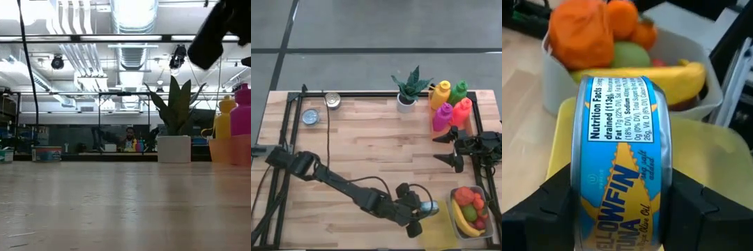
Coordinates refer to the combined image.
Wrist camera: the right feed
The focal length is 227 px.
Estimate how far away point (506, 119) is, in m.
0.26
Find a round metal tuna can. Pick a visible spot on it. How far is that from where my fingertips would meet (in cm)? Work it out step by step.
Where the fingertips would meet: pixel (616, 167), depth ≈ 11.0 cm
Round metal tuna can: pixel (622, 160), depth ≈ 7.5 cm
Forward = object depth − fingertip depth = 7.5 − 11.0 = -3.5 cm
Right of the fingertips ≈ -0.1 cm
Down from the fingertips ≈ -0.8 cm
Straight-line distance = √(forward² + right² + down²) = √((-3.5)² + (-0.1)² + (-0.8)²) = 3.6 cm
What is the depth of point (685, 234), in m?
0.07
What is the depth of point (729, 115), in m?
0.26
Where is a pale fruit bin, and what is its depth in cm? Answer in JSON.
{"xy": [558, 83], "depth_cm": 22.8}
